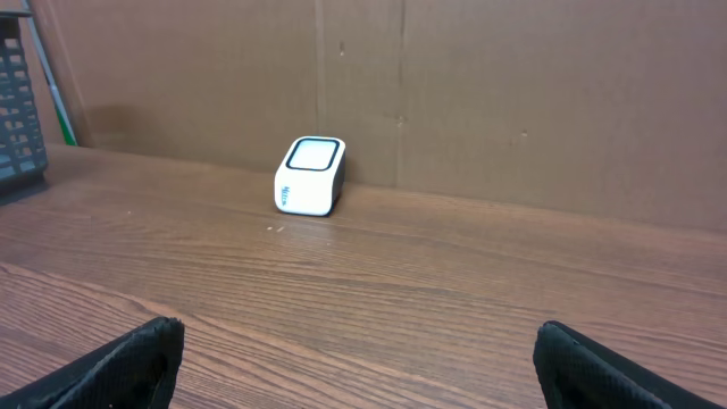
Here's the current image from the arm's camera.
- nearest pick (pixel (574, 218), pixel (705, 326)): pixel (705, 326)
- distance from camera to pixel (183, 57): 0.71 m
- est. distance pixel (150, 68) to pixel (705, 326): 0.95 m
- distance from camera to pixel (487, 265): 0.44 m
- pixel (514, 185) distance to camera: 0.59 m
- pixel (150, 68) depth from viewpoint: 0.75 m
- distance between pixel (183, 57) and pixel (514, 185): 0.65 m
